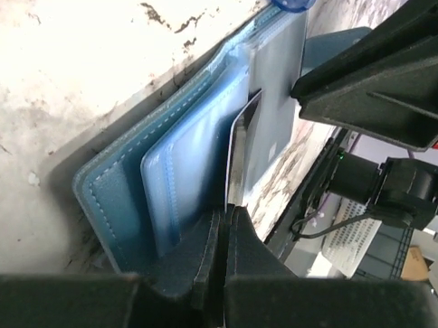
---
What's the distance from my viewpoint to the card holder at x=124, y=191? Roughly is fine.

Its depth is about 10 centimetres.

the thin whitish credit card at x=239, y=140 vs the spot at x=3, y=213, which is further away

The thin whitish credit card at x=239, y=140 lies farther out.

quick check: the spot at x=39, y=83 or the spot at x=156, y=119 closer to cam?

The spot at x=39, y=83 is closer to the camera.

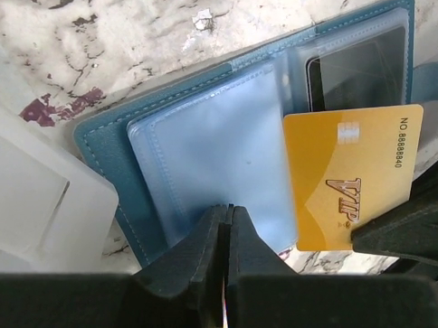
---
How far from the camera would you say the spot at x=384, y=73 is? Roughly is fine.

That's 16 centimetres.

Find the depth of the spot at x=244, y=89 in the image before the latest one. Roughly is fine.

13 centimetres, roughly.

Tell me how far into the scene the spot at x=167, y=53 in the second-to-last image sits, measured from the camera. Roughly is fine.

About 11 centimetres from the camera.

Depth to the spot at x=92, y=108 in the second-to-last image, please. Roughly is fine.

Its depth is about 9 centimetres.

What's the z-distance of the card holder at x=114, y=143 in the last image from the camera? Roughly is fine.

Around 12 centimetres.

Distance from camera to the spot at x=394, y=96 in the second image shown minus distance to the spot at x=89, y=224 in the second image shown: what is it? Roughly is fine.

My estimate is 8 centimetres.

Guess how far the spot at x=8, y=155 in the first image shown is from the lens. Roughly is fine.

Roughly 8 centimetres from the viewpoint.

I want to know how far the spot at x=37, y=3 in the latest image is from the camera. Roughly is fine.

That's 10 centimetres.

